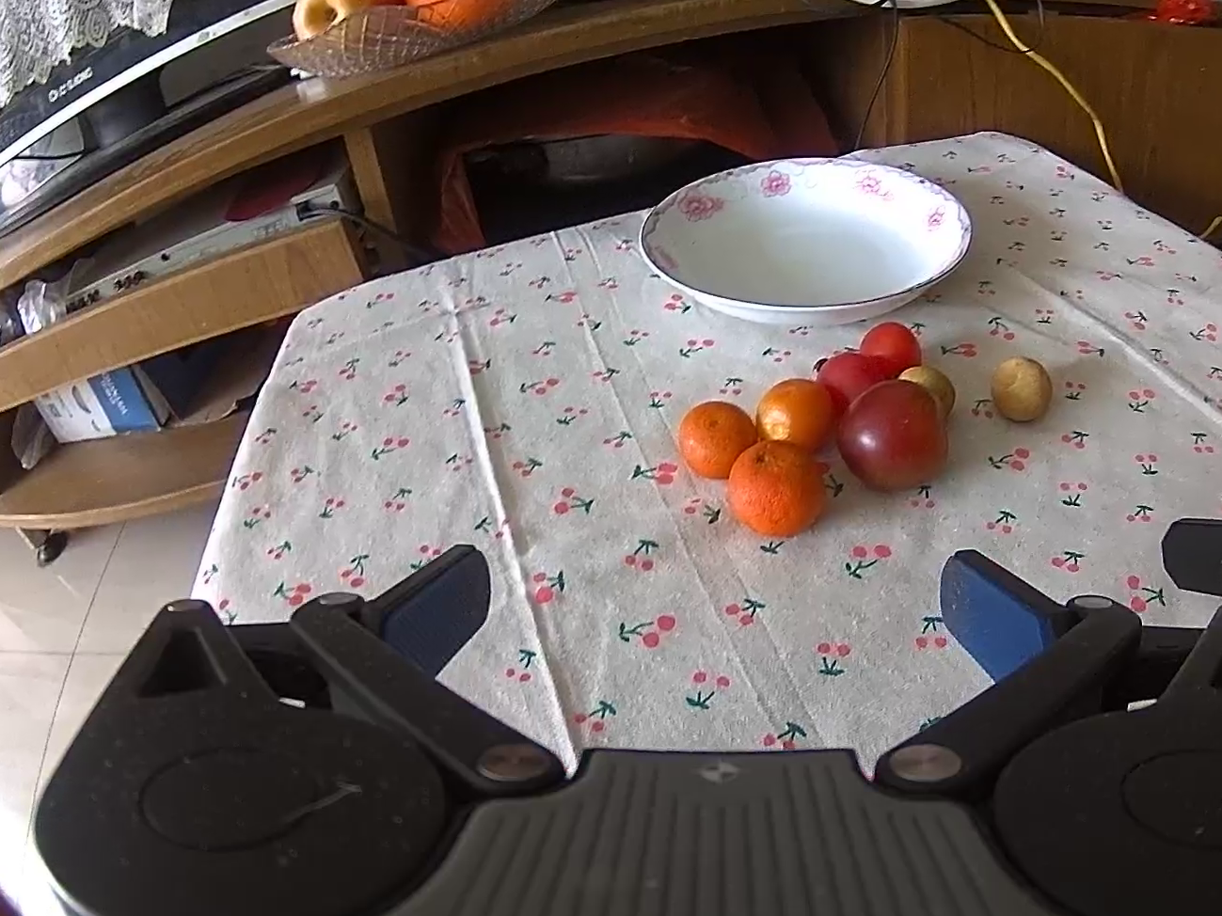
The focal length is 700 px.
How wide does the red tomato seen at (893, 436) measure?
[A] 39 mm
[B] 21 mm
A
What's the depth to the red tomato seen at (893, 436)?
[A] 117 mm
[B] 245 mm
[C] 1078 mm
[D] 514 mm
B
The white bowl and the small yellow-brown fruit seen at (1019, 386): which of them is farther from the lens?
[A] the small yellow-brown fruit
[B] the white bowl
B
